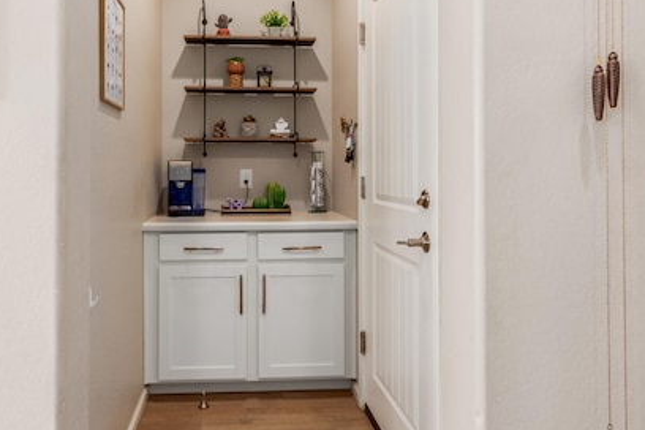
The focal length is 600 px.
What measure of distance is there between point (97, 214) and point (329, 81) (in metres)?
2.10

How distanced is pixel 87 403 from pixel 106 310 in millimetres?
498

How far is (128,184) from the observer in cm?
249

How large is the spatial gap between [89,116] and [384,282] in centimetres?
136

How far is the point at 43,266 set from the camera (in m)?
1.35

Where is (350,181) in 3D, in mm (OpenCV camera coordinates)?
(145, -183, 3157)

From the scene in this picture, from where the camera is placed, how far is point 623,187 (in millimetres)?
1392

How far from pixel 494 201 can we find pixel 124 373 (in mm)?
1733

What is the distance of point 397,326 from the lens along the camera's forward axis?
2.30 m

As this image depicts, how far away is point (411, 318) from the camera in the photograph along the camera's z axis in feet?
6.94

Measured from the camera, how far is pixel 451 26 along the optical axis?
157cm

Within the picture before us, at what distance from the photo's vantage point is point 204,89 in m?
3.40

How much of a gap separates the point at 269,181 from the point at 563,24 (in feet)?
8.13

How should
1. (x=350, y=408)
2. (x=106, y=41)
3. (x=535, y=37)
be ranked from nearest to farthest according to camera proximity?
(x=535, y=37), (x=106, y=41), (x=350, y=408)

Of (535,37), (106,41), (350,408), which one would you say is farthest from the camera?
(350,408)

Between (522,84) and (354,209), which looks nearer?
(522,84)

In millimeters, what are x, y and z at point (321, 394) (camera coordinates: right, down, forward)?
(-6, 914, 3090)

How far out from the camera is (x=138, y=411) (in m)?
2.75

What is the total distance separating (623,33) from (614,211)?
0.41 meters

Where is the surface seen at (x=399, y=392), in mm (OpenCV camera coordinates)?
(288, 669, 2290)

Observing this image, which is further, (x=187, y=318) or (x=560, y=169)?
(x=187, y=318)

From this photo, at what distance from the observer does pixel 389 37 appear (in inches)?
91.4

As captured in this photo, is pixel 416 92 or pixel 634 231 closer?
pixel 634 231
